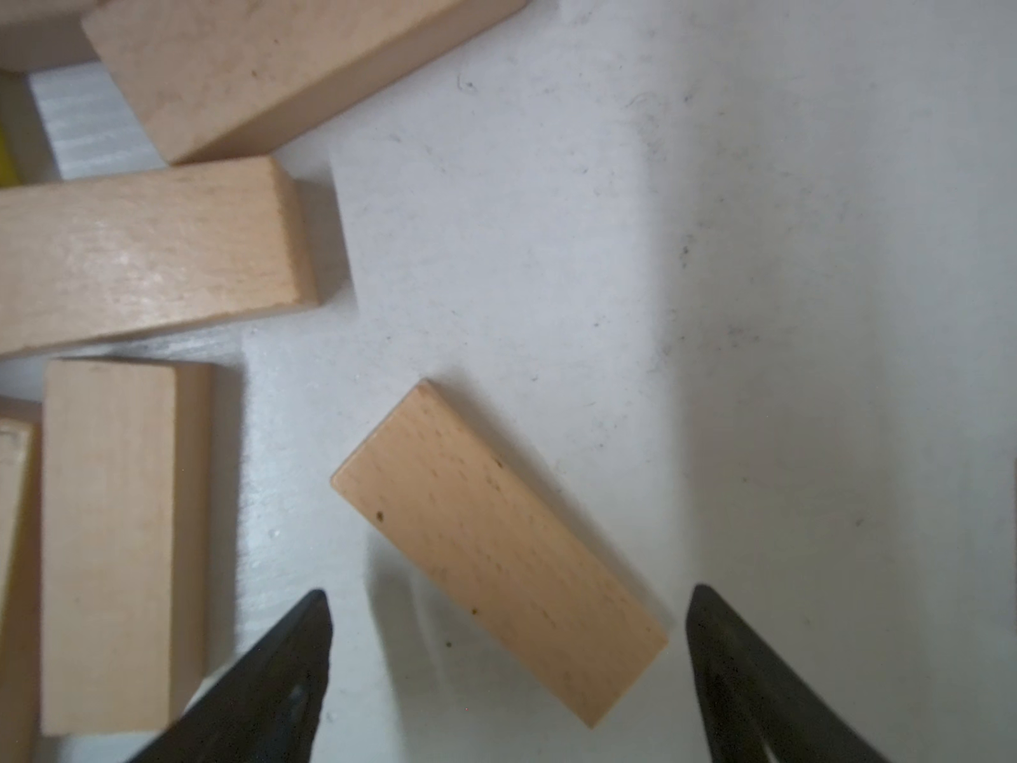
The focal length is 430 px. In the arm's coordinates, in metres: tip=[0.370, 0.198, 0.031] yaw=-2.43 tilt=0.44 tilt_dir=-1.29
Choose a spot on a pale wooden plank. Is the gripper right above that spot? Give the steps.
Pale wooden plank: pixel (127, 414)
Where the gripper would land: (491, 593)
Error right in the picture ≈ -0.081 m
Error up in the picture ≈ 0.042 m
Picture right, in the arm's axes = (cos(yaw), sin(yaw)) = (cos(-2.43), sin(-2.43)) = (-0.757, -0.653)
Picture up, in the arm's axes = (-sin(yaw), cos(yaw)) = (0.653, -0.757)
Move = error right × picture right + error up × picture up = -0.081 × (-0.757, -0.653) + 0.042 × (0.653, -0.757) = (0.089, 0.021) m
Goal = tip + move = (0.370, 0.198) + (0.089, 0.021) = (0.459, 0.219) m
Length of the move = √(0.089² + 0.021²) = 0.091 m
Lined up (within 0.02 m)? 0.091 ≥ 0.02, so no
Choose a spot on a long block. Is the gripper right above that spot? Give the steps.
Long block: pixel (34, 268)
Where the gripper would land: (491, 593)
Error right in the picture ≈ -0.097 m
Error up in the picture ≈ 0.072 m
Picture right, in the arm's axes = (cos(yaw), sin(yaw)) = (cos(-2.43), sin(-2.43)) = (-0.757, -0.653)
Picture up, in the arm's axes = (-sin(yaw), cos(yaw)) = (0.653, -0.757)
Move = error right × picture right + error up × picture up = -0.097 × (-0.757, -0.653) + 0.072 × (0.653, -0.757) = (0.120, 0.009) m
Goal = tip + move = (0.370, 0.198) + (0.120, 0.009) = (0.490, 0.207) m
Length of the move = √(0.120² + 0.009²) = 0.120 m
Lined up (within 0.02 m)? 0.120 ≥ 0.02, so no
